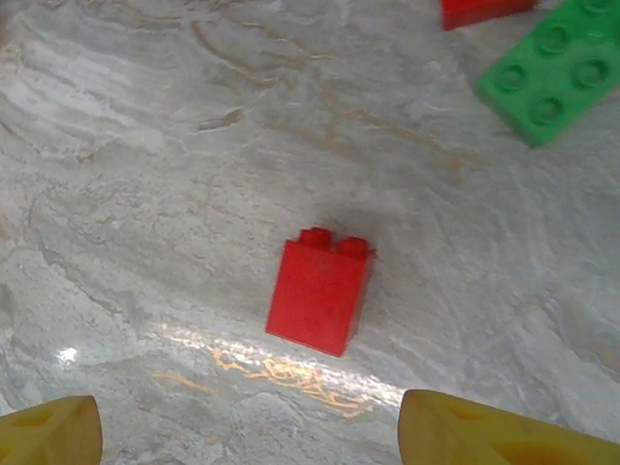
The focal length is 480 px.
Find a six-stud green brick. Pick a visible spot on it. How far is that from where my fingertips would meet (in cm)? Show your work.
Where the fingertips would meet: at (250, 416), depth ≈ 9.3 cm
Six-stud green brick: at (575, 56), depth ≈ 15.4 cm
Ahead = object depth - fingertip depth = 15.4 - 9.3 = 6.1 cm
Right of the fingertips ≈ 10.7 cm
Down from the fingertips ≈ -9.5 cm
Straight-line distance = sqrt(ahead^2 + right^2 + down^2) = sqrt(6.1^2 + 10.7^2 + (-9.5)^2) = 15.6 cm
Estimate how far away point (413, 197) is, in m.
0.194
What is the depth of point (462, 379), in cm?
19.2
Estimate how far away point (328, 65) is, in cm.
20.3
